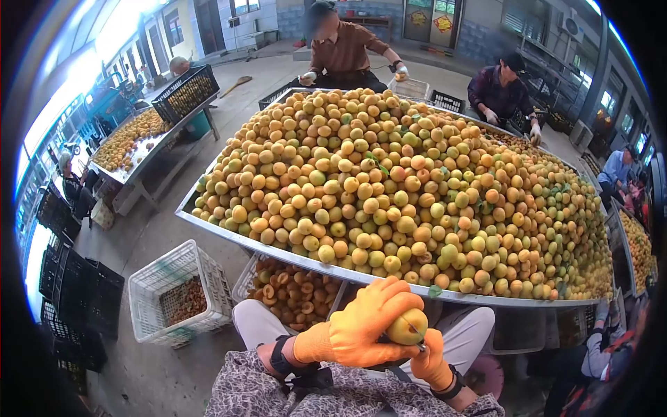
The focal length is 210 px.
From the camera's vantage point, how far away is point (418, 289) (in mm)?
477

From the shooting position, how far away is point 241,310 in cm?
50.1

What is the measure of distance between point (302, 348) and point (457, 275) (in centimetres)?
49.1

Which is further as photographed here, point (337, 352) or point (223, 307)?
point (223, 307)

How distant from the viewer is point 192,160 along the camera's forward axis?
1356 millimetres

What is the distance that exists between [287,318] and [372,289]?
1.706 feet

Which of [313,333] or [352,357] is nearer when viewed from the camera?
[352,357]

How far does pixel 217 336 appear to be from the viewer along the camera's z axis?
29.00 inches

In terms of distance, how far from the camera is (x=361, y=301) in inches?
8.76

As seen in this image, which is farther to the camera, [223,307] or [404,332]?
[223,307]

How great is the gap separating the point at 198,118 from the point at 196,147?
1.195 ft

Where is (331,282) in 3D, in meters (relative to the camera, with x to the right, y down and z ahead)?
(-0.035, 0.257, 0.708)

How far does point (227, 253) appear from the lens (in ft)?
3.213

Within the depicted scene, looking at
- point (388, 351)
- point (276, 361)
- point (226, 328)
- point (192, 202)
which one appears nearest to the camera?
point (388, 351)

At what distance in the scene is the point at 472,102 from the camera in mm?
1125

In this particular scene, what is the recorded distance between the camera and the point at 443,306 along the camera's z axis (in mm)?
617

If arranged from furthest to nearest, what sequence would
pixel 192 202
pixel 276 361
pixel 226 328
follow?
pixel 226 328
pixel 192 202
pixel 276 361

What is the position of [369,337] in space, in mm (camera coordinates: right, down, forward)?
(29, 133, 189)

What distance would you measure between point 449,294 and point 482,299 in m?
0.110

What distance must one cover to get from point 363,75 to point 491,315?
1.489 m

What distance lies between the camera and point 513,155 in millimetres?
535

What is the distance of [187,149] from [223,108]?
2.432ft

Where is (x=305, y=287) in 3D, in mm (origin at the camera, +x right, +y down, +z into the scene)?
(-122, 268, 681)
